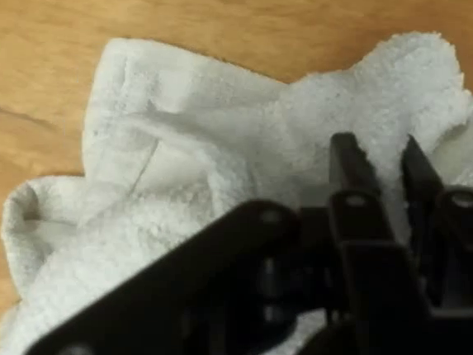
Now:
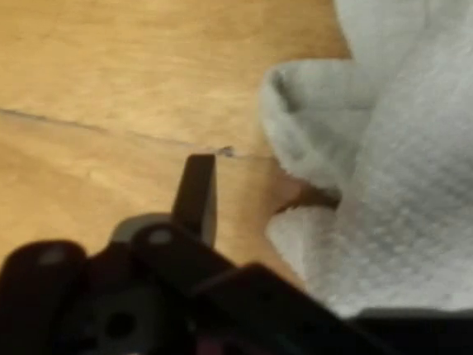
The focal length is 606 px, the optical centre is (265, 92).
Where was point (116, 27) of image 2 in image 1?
[75, 30]
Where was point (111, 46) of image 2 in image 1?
[68, 48]
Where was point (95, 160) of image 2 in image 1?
[40, 153]
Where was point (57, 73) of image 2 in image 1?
[13, 67]
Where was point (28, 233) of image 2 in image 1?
out of view
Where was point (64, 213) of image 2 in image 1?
[4, 199]
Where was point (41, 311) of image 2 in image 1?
on the gripper
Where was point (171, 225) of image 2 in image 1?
on the gripper
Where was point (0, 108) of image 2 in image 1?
out of view
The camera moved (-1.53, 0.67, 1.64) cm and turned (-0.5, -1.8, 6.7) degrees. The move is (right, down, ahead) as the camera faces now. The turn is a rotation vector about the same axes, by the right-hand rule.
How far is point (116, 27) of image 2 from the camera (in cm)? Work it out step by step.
Same point in image 1: (75, 30)
Lens distortion: small
Corrected for the turn = (75, 30) rotated by (0.5, 1.8, -6.7) degrees = (89, 47)
Shift in x = 89 - 116 = -27 px
Pixels from centre = 89 - 265 = -176 px
Depth = (focal length · move right - pixels from centre · move ahead) / shift = (606 · (-1.53) - (-176) · 1.64) / (-27) = (-927.18 - (-288.64)) / (-27) = -638.54 / (-27) = 23.6 cm
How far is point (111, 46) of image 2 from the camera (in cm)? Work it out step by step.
Same point in image 1: (68, 48)
Lens distortion: small
Corrected for the turn = (68, 48) rotated by (0.5, 1.8, -6.7) degrees = (85, 65)
Shift in x = 85 - 111 = -26 px
Pixels from centre = 85 - 265 = -180 px
Depth = (focal length · move right - pixels from centre · move ahead) / shift = (606 · (-1.53) - (-180) · 1.64) / (-26) = (-927.18 - (-295.2)) / (-26) = -631.98 / (-26) = 24.3 cm
